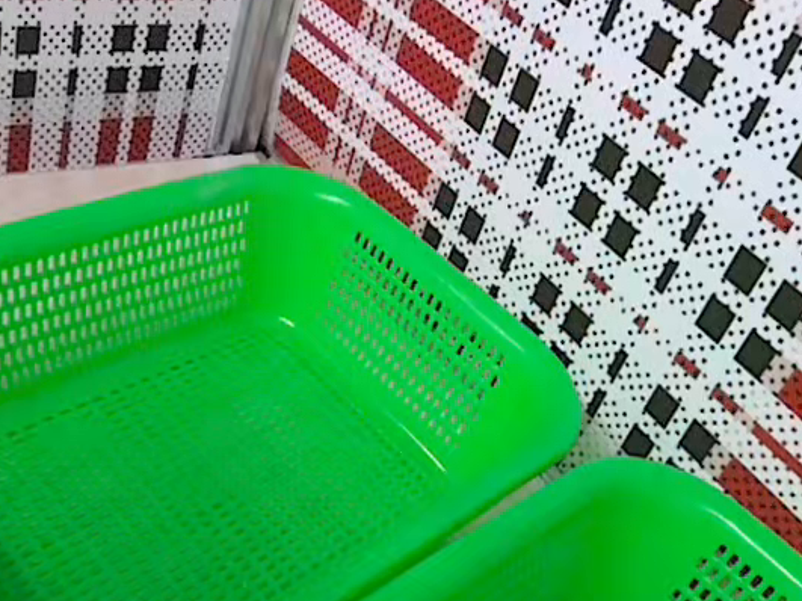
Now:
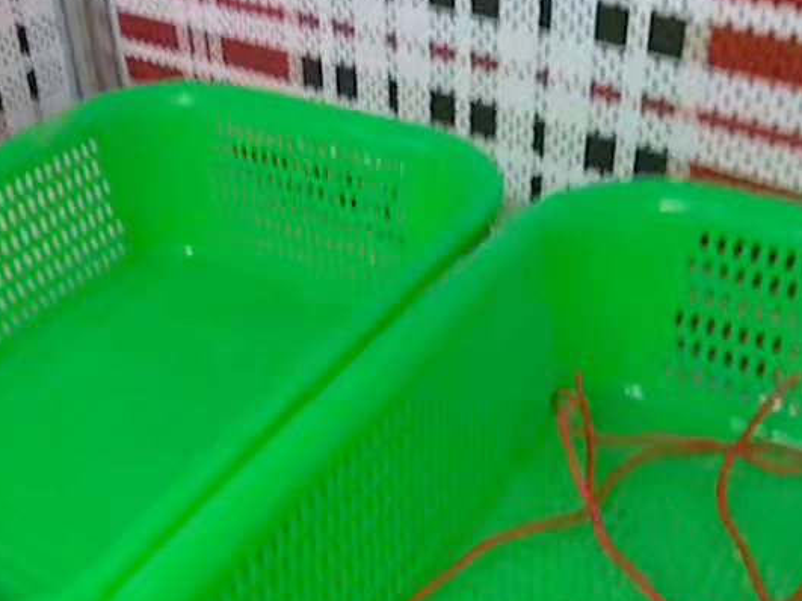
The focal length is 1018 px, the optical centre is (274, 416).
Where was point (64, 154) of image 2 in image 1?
[221, 209]
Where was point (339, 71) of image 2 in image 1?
[469, 212]
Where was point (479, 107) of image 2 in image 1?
[577, 312]
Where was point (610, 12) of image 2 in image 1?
[719, 309]
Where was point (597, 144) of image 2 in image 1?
[663, 397]
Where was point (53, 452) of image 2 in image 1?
[129, 479]
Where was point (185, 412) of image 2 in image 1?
[247, 488]
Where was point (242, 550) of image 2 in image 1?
out of view
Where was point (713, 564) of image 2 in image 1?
out of view
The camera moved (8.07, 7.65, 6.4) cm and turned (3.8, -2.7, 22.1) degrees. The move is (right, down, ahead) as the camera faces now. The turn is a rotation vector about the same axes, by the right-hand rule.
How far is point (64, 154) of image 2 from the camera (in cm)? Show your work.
Same point in image 1: (221, 209)
Lens distortion: small, but non-square pixels can throw off triangulation
Depth by eye ≈ 58.1 cm
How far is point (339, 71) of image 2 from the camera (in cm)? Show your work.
Same point in image 1: (469, 212)
Lens distortion: small, but non-square pixels can throw off triangulation
Depth by eye ≈ 68.4 cm
